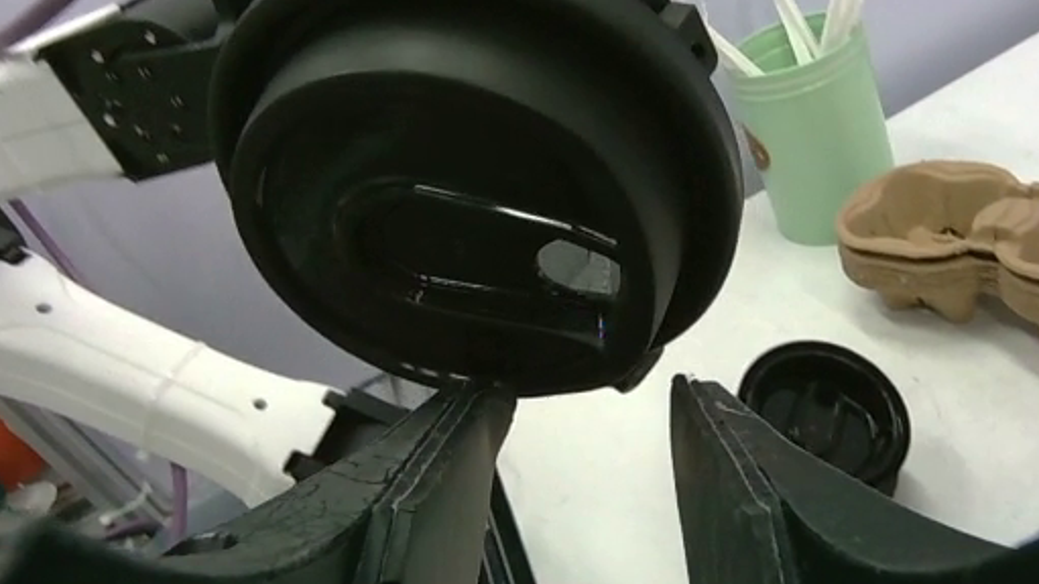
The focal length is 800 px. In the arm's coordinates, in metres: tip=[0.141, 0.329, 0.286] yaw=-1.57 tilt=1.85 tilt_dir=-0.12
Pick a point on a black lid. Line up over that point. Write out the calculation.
Black lid: pixel (474, 161)
Going straight down, the gripper lands: below the image
Error right in the image ≈ 0.007 m
Error up in the image ≈ -0.013 m, after correcting for the viewing angle (in raw pixels, the point is above the landing spot)
Image right, in the arm's axes = (cos(yaw), sin(yaw)) = (cos(-1.57), sin(-1.57)) = (0.001, -1.000)
Image up, in the arm's axes = (-sin(yaw), cos(yaw)) = (1.000, 0.001)
Move = error right * image right + error up * image up = 0.007 * (0.001, -1.000) + (-0.013) * (1.000, 0.001) = (-0.013, -0.007) m
Target = tip + move = (0.141, 0.329) + (-0.013, -0.007) = (0.128, 0.322) m
Distance to move = sqrt((-0.013)^2 + (-0.007)^2) = 0.015 m
Lined up before moving (within 0.02 m)? 0.015 < 0.02, so yes
